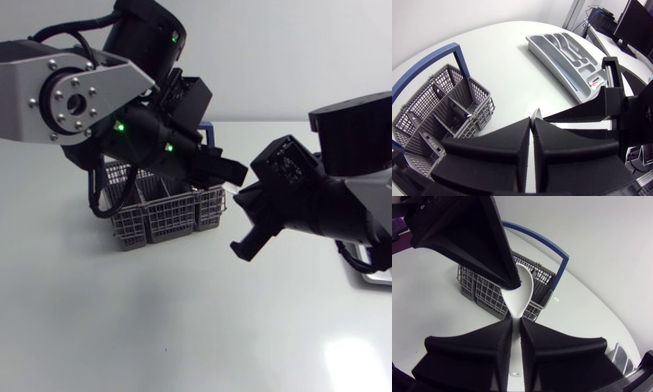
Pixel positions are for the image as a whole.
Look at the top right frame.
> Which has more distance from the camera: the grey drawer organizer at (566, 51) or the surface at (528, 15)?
the surface at (528, 15)
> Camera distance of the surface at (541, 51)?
roughly 44.0 cm
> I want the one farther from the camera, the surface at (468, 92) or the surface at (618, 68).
the surface at (468, 92)
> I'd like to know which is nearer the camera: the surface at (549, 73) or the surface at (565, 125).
the surface at (565, 125)
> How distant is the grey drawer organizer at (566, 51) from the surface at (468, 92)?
roughly 50.2 cm
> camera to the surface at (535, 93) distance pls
roughly 40.0 cm
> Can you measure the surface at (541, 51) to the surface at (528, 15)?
roughly 50.1 cm
